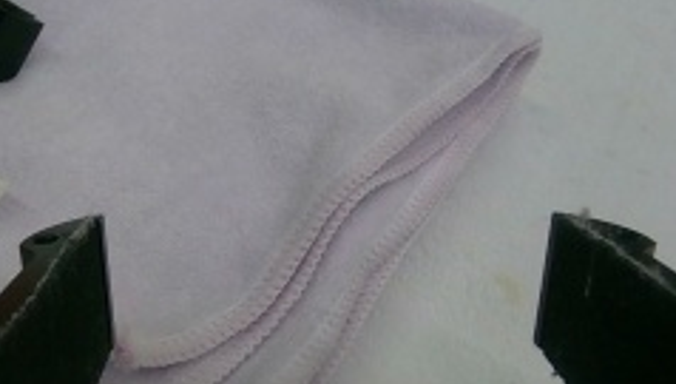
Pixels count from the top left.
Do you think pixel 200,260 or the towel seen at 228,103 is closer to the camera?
Pixel 200,260
